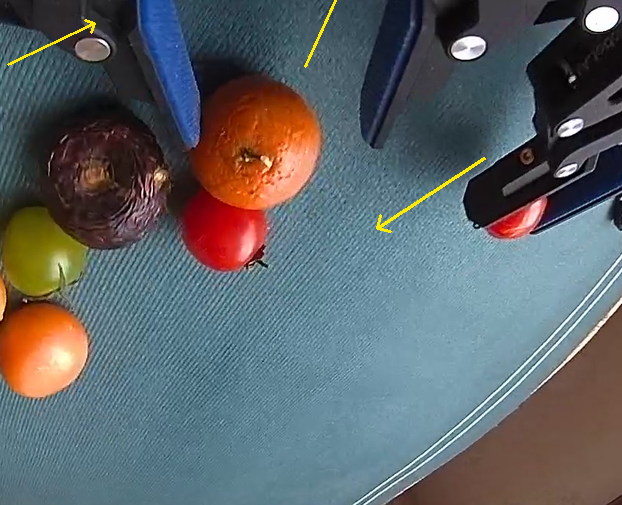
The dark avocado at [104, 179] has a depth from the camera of 12 centimeters.
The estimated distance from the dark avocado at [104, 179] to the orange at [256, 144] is 4 centimeters.
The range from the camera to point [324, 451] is 32 centimeters.
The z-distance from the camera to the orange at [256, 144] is 12 centimeters.
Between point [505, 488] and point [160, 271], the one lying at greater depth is point [505, 488].
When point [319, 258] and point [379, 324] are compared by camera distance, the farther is point [379, 324].
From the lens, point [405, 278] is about 22 centimeters away.
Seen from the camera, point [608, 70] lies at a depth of 8 centimeters.
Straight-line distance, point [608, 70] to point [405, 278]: 15 centimeters.
